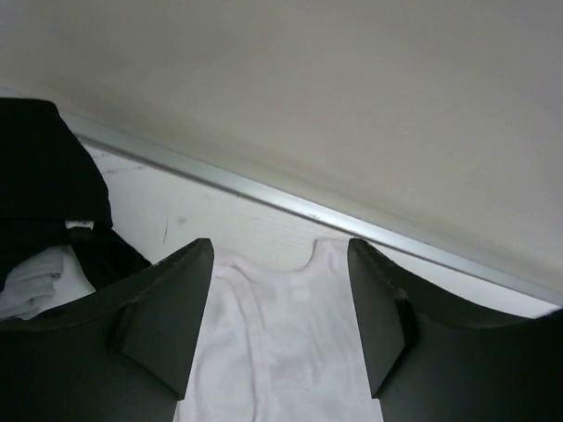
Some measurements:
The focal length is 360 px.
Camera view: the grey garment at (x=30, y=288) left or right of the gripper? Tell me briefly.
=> left
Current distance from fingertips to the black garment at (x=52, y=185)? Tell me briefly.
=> Looks like 22.8 centimeters.
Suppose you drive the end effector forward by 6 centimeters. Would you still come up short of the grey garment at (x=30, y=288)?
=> nope
